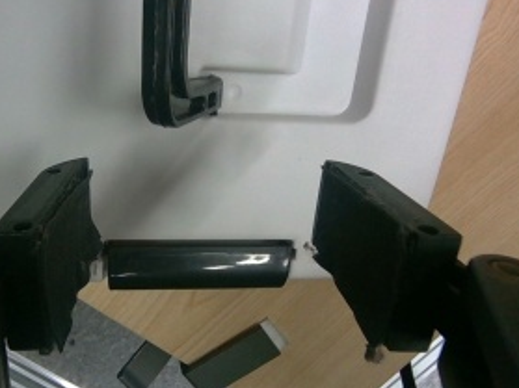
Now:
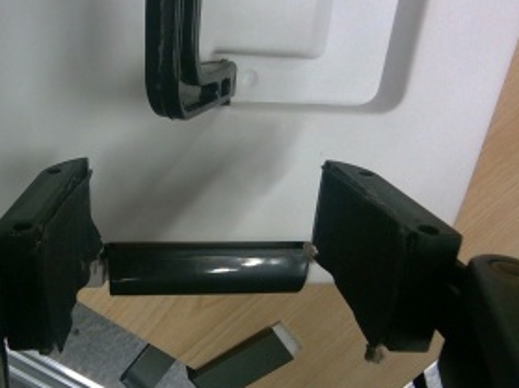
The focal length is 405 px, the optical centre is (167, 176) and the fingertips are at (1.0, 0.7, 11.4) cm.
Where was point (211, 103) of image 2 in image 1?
[199, 114]
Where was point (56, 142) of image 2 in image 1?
[59, 144]
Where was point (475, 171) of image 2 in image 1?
[440, 176]
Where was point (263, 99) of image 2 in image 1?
[246, 110]
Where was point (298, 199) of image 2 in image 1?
[277, 201]
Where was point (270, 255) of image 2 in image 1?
[257, 252]
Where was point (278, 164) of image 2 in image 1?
[262, 168]
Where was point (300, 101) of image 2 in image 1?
[280, 112]
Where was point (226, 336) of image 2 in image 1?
[217, 332]
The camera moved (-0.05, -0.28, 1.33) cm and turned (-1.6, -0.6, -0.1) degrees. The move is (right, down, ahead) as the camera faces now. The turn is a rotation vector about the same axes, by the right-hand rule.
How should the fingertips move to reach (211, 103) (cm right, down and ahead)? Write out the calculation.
In image 1: (199, 114)
Lens distortion: small
Corrected for the turn = (199, 114) rotated by (1.6, 0.6, 0.1) degrees = (204, 102)
Parallax in x = 204 − 211 = -7 px, too small to triangulate
Estimated depth ≈ 9.7 cm
Right of the camera = (x − centre x) × depth / focal length = (211 − 167) × 9.7 / 405 = 1.1 cm
Down from the camera = (y − centre y) × depth / focal length = (103 − 176) × 9.7 / 405 = -1.7 cm
From the fingertips = (right, down, depth) − fingertips = (1.1, -1.7, 9.7) − (1.0, 0.7, 11.4) = (0.1, -2.4, -1.7) cm
Would closing now pinch that exact spot? no
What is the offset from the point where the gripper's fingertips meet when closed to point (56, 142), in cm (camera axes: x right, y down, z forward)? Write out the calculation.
In image 1: (59, 144)
Lens distortion: small
Corrected for the turn = (59, 144) rotated by (1.6, 0.6, 0.1) degrees = (63, 133)
Parallax in y = 133 − 142 = -9 px, too small to triangulate
Estimated depth ≈ 11.9 cm
Right of the camera = (x − centre x) × depth / focal length = (56 − 167) × 11.9 / 405 = -3.3 cm
Down from the camera = (y − centre y) × depth / focal length = (142 − 176) × 11.9 / 405 = -1.0 cm
From the fingertips = (right, down, depth) − fingertips = (-3.3, -1.0, 11.9) − (1.0, 0.7, 11.4) = (-4.3, -1.7, 0.5) cm
Would closing now pinch that exact spot? maybe
